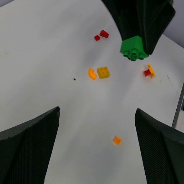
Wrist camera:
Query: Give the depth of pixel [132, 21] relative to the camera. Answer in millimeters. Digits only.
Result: 243
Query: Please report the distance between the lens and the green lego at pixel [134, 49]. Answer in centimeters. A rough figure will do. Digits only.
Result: 21
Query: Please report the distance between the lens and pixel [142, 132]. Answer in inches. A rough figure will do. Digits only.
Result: 5
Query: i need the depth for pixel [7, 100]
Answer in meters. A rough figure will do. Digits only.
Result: 0.40
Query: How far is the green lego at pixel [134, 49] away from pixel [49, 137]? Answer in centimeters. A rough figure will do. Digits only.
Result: 16
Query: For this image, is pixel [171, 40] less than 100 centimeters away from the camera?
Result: Yes.
